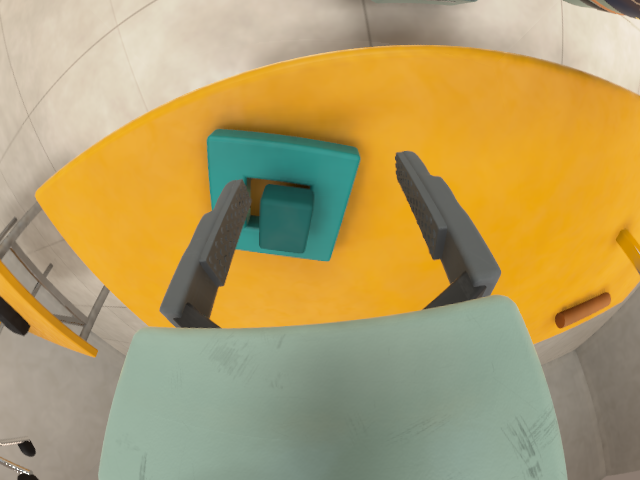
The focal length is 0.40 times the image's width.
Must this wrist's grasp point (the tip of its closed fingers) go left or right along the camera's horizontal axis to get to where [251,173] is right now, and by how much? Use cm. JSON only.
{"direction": "left", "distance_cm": 5.3}

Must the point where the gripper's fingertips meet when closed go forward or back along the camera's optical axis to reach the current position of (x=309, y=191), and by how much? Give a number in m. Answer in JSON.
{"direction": "forward", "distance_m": 0.066}

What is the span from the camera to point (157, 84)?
72.3cm

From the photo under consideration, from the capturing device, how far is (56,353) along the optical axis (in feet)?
6.11

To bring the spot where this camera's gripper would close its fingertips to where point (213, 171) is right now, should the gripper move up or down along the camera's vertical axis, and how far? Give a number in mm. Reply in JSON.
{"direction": "up", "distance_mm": 22}

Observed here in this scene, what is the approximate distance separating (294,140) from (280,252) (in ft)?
0.37

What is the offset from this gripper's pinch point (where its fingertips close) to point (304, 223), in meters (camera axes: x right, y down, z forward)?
(-0.011, 0.021, 0.062)

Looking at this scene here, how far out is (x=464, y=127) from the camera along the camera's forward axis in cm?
17.9

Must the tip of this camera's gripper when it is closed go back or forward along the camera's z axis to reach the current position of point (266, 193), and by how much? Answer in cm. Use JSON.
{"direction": "forward", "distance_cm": 5.4}

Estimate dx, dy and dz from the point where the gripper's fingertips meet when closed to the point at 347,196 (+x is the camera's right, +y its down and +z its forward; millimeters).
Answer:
(23, -2, 76)

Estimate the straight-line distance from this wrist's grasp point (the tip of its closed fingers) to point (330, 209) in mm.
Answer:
86

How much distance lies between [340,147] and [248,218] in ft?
0.35

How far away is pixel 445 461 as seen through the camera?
2.2 centimetres

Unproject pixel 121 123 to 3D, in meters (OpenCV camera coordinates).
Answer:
(-0.878, -0.515, 0.808)

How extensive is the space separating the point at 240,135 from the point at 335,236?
123 millimetres

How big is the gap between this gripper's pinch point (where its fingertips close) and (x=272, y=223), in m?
0.07

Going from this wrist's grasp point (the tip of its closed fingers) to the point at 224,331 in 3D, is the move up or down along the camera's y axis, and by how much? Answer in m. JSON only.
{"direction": "down", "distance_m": 0.051}

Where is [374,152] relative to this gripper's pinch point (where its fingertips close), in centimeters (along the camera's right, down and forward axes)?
(4.6, -4.0, 7.1)

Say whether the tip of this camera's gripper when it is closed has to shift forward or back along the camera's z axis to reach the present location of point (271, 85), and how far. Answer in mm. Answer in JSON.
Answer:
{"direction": "forward", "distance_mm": 32}

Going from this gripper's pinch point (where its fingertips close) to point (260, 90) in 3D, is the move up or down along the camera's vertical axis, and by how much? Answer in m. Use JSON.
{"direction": "up", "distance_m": 0.079}
